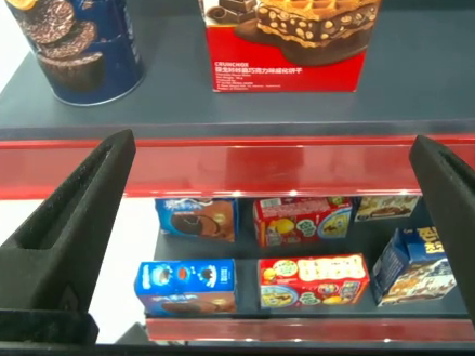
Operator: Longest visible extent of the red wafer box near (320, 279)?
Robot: 15.1 cm
